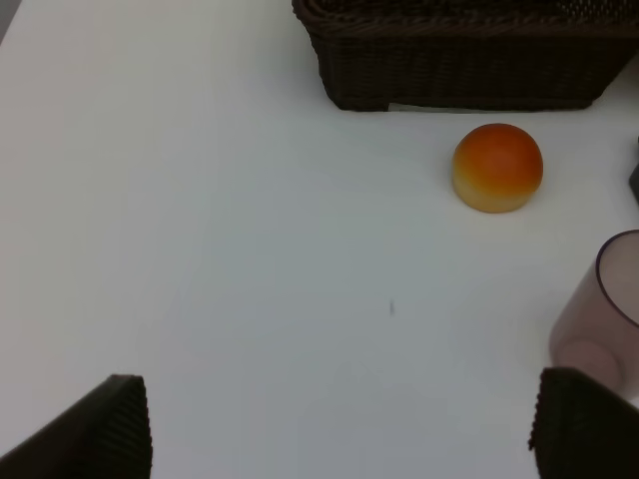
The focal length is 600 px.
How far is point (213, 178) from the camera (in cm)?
48.3
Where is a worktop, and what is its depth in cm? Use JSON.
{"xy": [249, 248], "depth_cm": 44.3}
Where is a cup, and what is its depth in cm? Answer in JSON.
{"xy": [603, 310], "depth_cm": 31.0}
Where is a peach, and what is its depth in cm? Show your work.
Pixel: (497, 166)
Edge pixels: (452, 168), (542, 168)
Span in the image = 542 - 452 = 90 px
Real span: about 6.5 cm
Depth = focal length * real span / span in the image = 600 * 6.5 / 90 = 43.3 cm
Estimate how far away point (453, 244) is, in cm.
44.7
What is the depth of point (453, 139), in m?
0.51
